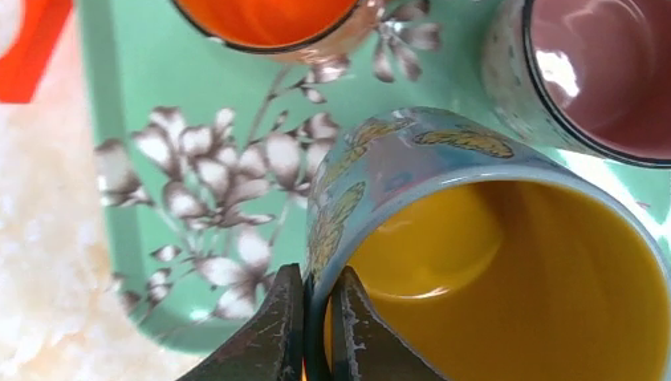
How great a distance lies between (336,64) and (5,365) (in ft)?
0.915

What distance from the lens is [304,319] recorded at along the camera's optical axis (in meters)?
0.103

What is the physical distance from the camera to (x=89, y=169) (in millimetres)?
333

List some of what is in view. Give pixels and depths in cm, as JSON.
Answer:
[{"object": "yellow cup", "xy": [519, 287], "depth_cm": 18.1}, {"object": "teal tray", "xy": [134, 48], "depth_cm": 31.5}]

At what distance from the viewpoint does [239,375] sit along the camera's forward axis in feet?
0.259

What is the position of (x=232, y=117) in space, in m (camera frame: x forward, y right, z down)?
(0.311, -0.055, -0.039)

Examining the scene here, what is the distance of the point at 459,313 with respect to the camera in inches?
7.52

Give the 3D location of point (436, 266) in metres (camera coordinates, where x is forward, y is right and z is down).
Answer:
(0.201, 0.035, 0.026)

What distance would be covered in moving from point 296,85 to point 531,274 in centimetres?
17.0

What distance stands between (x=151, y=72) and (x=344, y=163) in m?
0.185

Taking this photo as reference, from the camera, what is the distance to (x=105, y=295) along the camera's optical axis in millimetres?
342

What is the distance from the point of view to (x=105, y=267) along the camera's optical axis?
0.339m

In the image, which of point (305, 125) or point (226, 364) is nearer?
point (226, 364)

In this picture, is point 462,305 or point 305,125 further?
point 305,125

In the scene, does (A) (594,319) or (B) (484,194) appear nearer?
(A) (594,319)

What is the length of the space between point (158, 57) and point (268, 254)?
0.403 ft

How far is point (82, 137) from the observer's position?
331 mm

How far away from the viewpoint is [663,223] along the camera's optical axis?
283mm
